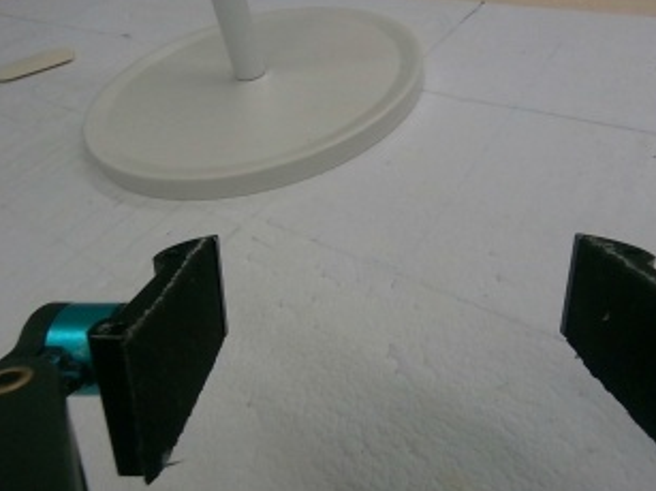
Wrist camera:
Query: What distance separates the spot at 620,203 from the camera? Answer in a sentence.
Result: That's 180mm.
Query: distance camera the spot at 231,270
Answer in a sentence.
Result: It's about 190mm away.
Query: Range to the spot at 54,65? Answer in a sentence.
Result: Its depth is about 388mm.
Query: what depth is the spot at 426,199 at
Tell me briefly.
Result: Estimated at 201mm.
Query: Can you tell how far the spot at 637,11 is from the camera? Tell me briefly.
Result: Depth: 284mm.
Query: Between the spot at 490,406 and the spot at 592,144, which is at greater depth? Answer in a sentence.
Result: That's the spot at 592,144.
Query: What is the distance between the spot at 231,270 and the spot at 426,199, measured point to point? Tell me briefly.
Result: Roughly 88mm in a straight line.
